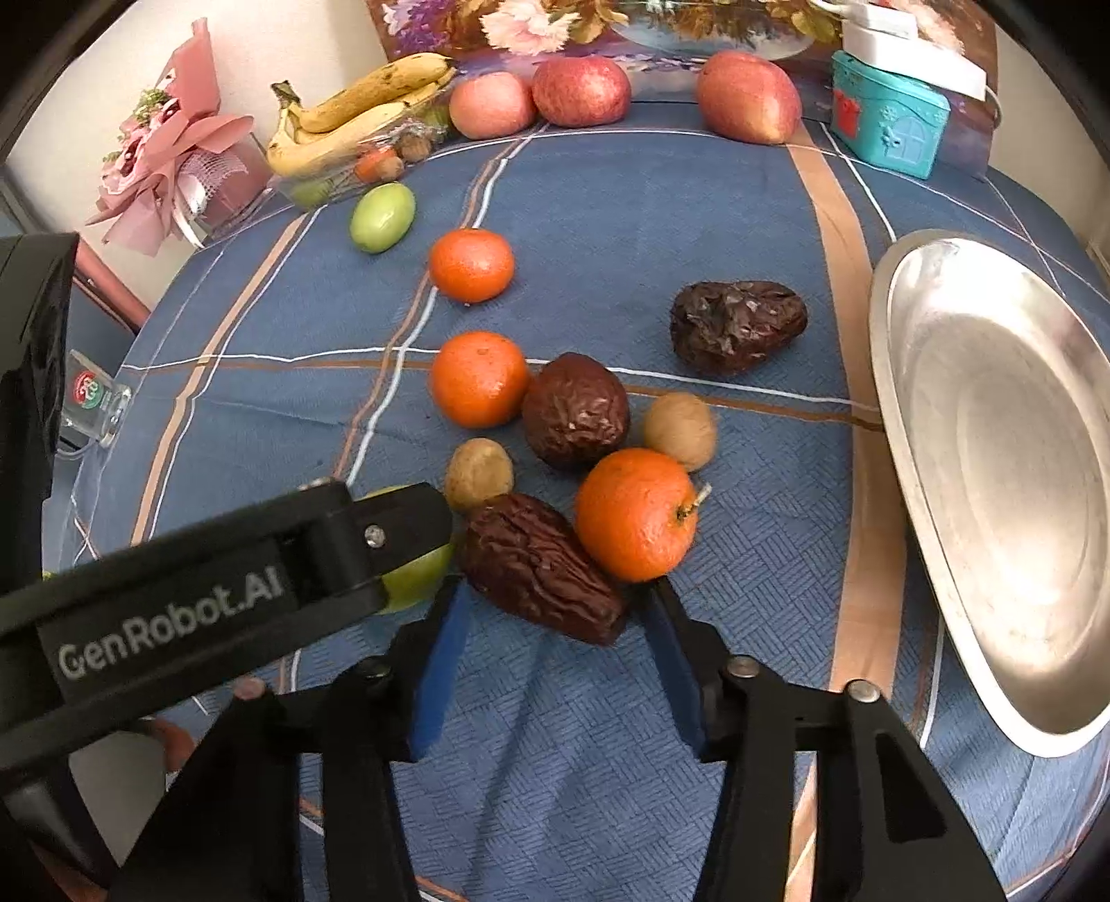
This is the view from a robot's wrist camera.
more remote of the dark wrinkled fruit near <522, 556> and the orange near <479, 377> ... The orange.
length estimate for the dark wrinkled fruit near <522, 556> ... 5.2 cm.
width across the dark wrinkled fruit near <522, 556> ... 2.8 cm.
